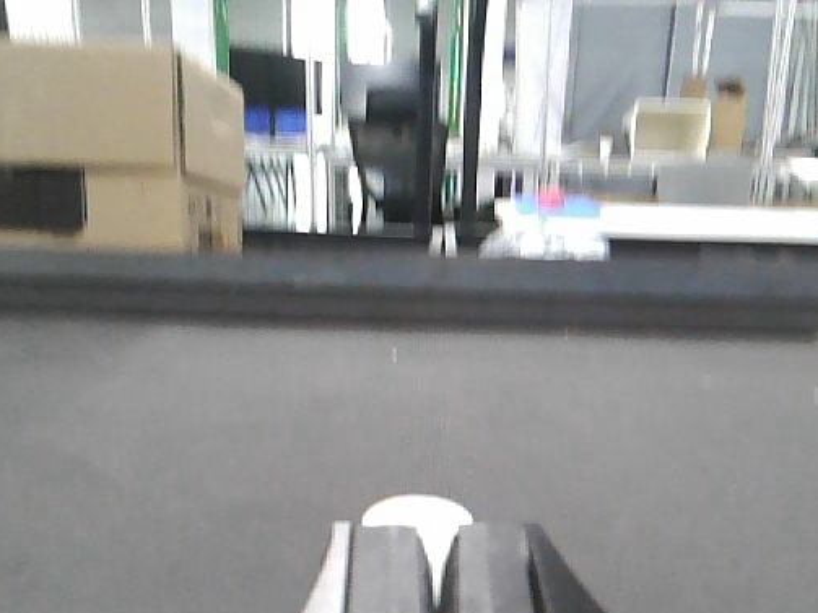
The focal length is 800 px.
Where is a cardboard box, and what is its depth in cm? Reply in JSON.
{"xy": [88, 147], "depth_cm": 91.1}
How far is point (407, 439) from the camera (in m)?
0.616
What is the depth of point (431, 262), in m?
0.959
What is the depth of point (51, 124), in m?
0.905
